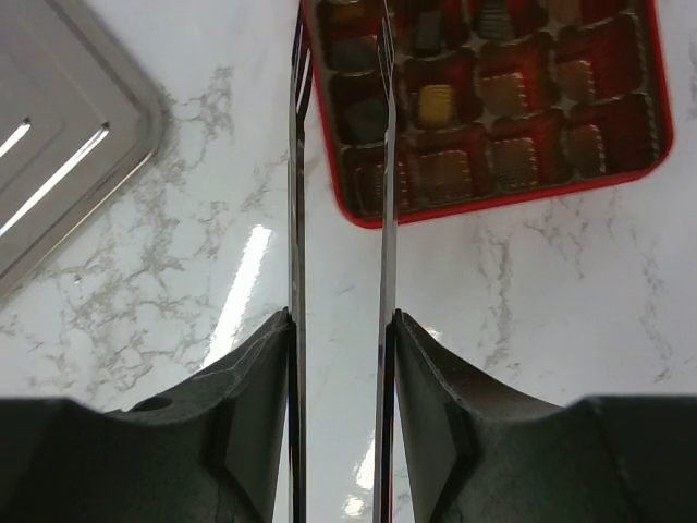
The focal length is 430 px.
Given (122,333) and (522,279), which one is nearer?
(522,279)

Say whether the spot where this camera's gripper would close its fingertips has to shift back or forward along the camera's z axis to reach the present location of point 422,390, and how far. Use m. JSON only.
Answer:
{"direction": "back", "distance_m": 0.057}

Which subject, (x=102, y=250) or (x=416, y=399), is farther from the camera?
(x=102, y=250)

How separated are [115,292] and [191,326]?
0.063m

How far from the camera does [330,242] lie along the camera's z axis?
0.979ft

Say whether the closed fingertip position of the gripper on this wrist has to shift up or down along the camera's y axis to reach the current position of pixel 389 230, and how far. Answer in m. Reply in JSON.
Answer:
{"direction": "up", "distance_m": 0.041}

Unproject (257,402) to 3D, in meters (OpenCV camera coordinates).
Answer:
(-0.019, 0.030, 0.090)

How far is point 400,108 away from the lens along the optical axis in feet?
0.812

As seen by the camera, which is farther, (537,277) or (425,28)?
(537,277)

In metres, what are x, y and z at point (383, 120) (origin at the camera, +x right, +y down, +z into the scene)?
(0.024, -0.089, 0.268)

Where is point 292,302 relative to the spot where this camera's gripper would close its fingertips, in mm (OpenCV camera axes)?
(-35, 6, 142)

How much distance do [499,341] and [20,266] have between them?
35.3cm

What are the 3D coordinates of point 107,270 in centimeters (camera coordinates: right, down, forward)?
(-17.8, 0.6, 31.5)

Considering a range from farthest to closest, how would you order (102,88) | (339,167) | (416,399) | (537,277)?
(102,88) > (537,277) > (339,167) > (416,399)

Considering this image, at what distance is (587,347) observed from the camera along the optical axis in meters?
0.286

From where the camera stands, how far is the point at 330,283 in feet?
0.984

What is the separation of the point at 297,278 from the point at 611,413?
0.894 feet

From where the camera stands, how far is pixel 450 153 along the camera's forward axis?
28.2cm

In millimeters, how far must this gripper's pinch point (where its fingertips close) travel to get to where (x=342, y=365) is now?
162

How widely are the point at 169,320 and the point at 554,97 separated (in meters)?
0.293

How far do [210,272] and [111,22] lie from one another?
195 millimetres

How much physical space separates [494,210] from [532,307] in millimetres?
70

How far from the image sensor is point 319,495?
309 millimetres

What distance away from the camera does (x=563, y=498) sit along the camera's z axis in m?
0.040

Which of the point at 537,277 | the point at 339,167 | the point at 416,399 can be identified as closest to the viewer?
the point at 416,399

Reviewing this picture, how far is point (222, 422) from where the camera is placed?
66 mm

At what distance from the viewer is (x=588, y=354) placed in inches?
11.27
